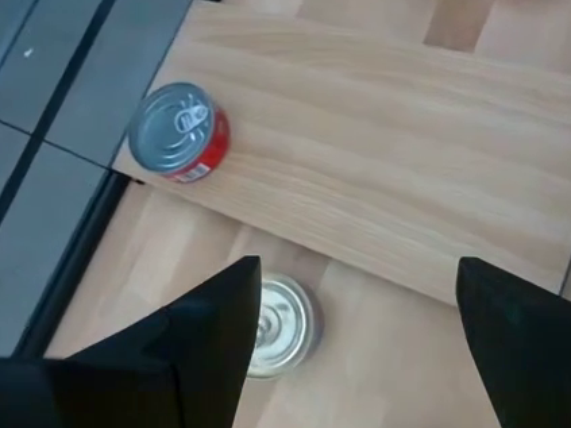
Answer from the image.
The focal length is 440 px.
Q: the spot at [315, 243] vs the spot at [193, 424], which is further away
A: The spot at [315, 243].
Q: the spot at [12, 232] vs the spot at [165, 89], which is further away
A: The spot at [12, 232].
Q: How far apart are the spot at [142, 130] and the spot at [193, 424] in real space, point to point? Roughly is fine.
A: 36 cm.
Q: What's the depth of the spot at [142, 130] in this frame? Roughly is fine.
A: 40 cm.
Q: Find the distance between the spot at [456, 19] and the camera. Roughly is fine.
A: 41 cm.
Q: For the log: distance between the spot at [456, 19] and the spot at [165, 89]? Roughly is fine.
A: 28 cm.
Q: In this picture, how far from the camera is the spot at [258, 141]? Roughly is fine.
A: 40 cm.
